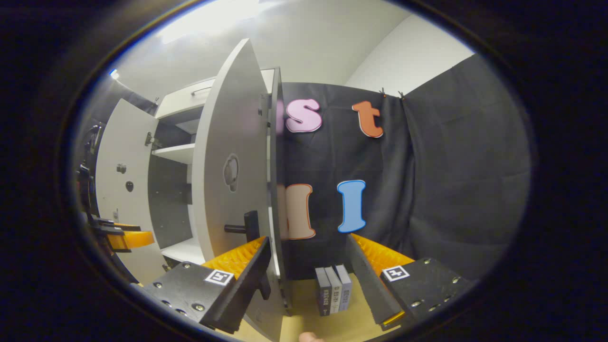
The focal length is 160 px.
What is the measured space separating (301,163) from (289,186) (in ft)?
0.443

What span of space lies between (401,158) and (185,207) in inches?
46.15

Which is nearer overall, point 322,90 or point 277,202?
point 277,202

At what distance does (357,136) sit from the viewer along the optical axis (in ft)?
2.491

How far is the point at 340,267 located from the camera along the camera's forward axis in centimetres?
49.5

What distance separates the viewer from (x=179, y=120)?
0.423 metres

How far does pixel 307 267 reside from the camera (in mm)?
669

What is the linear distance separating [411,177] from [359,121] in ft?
1.538

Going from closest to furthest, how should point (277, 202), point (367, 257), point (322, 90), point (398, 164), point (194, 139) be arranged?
point (367, 257), point (277, 202), point (194, 139), point (398, 164), point (322, 90)

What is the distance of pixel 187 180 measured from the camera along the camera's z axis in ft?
2.011

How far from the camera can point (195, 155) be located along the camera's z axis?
117mm

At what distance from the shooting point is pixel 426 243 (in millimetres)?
548

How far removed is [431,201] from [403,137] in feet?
1.459

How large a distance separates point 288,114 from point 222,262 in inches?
31.42

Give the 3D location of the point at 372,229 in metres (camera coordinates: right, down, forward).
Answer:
(0.351, 0.329, 0.704)

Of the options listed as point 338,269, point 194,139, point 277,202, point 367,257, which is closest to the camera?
point 367,257

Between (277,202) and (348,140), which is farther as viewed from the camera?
(348,140)

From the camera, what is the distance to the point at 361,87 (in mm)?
1543

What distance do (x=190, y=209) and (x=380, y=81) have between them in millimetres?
1937

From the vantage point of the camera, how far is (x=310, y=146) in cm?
73.8

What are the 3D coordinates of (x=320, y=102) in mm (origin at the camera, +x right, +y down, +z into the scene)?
(90, -465, 790)

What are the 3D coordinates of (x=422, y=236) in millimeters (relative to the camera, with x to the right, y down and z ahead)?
(630, 379, 588)
